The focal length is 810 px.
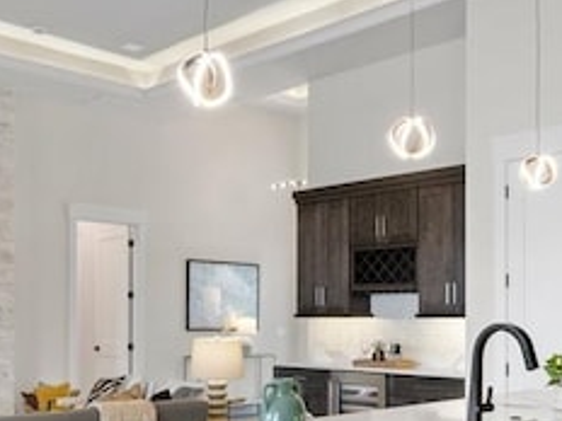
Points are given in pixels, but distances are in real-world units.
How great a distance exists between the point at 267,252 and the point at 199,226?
106 centimetres

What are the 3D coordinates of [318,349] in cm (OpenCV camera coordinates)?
(40, 147, 842)

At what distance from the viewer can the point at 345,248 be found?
7.83 m

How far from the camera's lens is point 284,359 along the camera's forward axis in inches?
399

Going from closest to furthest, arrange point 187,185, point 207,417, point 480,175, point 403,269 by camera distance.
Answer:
1. point 207,417
2. point 480,175
3. point 403,269
4. point 187,185

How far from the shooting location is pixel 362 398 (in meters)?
7.23

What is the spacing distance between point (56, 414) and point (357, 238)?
4.12 m

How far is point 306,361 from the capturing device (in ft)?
27.2

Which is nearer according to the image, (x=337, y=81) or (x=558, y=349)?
(x=558, y=349)

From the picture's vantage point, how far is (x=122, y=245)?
924 cm

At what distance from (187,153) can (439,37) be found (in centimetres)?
368

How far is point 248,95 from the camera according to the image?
8.98 meters

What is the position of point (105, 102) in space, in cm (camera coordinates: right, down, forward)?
(-185, -111, 883)

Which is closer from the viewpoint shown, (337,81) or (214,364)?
(214,364)

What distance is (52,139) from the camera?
8.68 m

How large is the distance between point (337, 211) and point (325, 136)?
86 cm

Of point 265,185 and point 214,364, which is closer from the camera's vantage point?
point 214,364

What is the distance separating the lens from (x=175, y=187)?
31.4 ft

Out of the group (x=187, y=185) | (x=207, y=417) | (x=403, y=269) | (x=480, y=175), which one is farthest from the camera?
(x=187, y=185)

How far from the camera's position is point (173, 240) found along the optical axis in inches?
372

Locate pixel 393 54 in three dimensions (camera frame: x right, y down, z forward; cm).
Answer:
(102, -138, 758)

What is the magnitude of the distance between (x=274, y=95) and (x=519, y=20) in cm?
395

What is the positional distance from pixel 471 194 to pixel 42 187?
15.1ft
